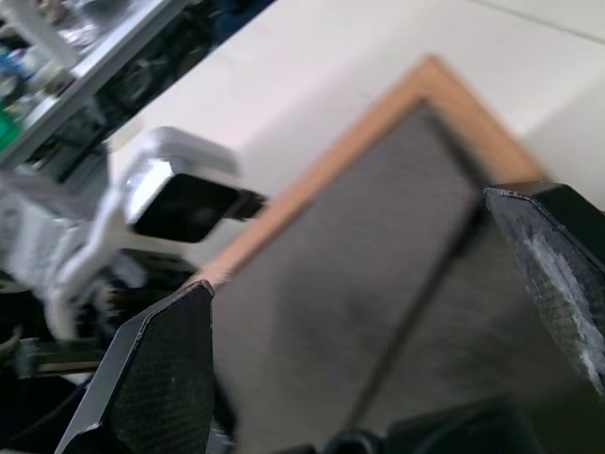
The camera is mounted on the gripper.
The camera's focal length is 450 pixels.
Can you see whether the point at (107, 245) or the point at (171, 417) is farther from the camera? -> the point at (107, 245)
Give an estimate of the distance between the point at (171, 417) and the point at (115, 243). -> 0.133 meters
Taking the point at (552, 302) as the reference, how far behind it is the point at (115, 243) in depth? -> 0.115 meters
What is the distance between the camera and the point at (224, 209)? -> 0.213 meters
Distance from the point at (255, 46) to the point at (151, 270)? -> 0.404 meters
